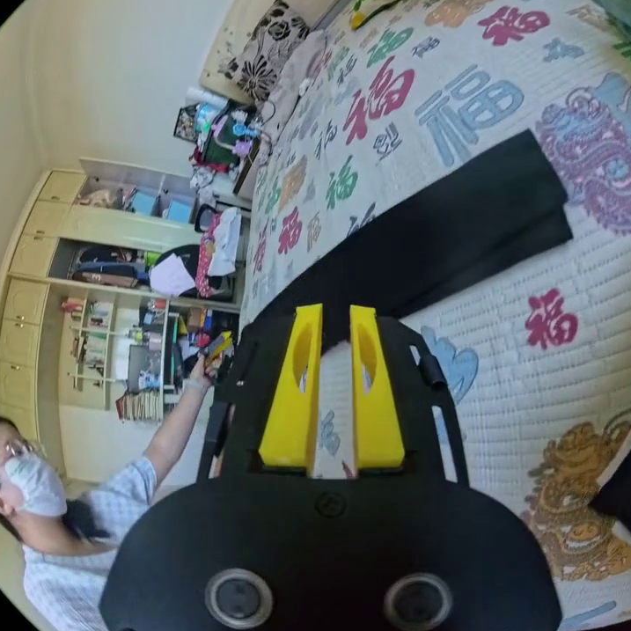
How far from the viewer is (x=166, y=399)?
2.01 metres

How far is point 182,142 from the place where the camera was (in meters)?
1.73

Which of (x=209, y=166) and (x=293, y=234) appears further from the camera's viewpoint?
(x=209, y=166)

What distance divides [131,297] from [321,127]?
2.36 meters

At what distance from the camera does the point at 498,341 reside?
0.556 feet

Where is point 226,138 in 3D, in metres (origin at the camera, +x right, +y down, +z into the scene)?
(-0.625, -1.188, 1.383)

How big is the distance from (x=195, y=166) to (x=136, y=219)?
944mm

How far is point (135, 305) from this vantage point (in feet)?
7.26

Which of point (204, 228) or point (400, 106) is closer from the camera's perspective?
point (400, 106)

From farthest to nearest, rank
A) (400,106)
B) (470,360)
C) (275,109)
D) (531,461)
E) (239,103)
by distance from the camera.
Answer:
(239,103), (275,109), (400,106), (470,360), (531,461)

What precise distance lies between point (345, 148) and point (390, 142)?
0.14m

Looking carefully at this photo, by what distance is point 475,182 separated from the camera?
0.622ft

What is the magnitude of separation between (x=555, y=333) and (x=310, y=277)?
0.39 metres

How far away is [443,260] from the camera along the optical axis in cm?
21.8

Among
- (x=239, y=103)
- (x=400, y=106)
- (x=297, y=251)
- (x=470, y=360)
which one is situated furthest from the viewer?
(x=239, y=103)

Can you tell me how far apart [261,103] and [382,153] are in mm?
1387

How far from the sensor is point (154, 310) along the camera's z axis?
2121 mm

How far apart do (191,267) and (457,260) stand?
184.5 cm

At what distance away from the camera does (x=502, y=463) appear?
14.5cm

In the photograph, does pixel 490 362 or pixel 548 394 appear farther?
pixel 490 362

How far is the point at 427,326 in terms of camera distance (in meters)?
0.24

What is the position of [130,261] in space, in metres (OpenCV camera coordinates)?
(-1.899, -0.540, 2.124)

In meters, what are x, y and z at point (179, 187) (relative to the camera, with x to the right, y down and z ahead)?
(-1.483, -1.358, 2.246)
